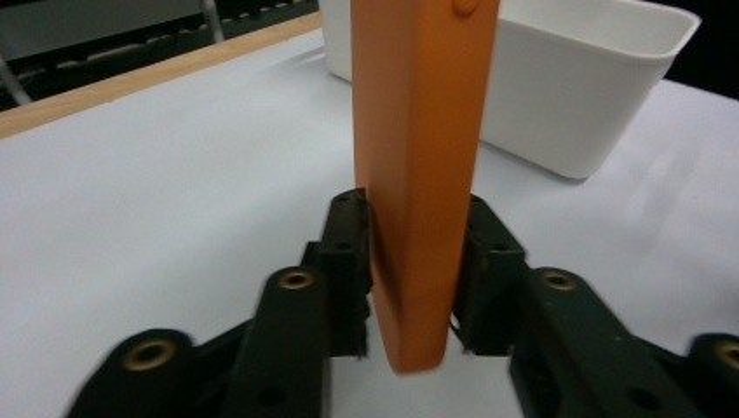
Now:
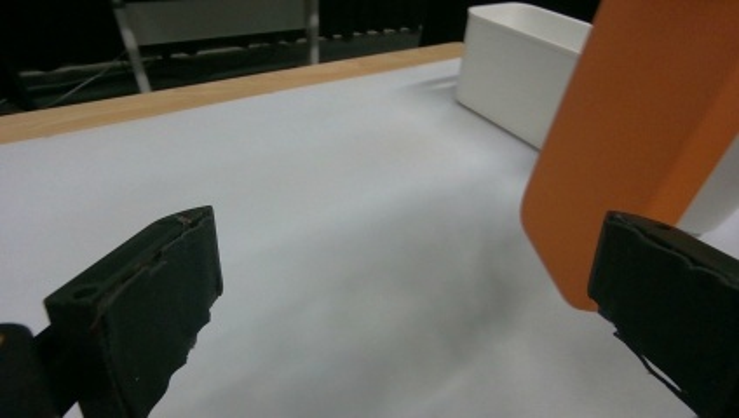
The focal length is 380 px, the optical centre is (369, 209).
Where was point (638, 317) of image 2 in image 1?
on the gripper
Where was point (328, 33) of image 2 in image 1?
[233, 14]
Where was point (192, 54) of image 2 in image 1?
[83, 61]
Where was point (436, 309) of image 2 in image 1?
hidden
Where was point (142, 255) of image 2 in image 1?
on the gripper
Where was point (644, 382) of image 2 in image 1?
hidden
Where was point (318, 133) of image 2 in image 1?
[166, 141]
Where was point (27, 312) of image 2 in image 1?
out of view
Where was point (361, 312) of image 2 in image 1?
hidden
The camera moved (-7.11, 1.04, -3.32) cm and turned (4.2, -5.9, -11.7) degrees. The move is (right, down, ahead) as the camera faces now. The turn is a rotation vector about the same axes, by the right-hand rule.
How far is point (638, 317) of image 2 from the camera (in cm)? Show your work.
In image 1: it moves with the camera, so can't triangulate
Depth ~ 8.0 cm
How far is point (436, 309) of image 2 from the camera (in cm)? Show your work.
In image 1: hidden, so can't triangulate
Depth ~ 22.1 cm
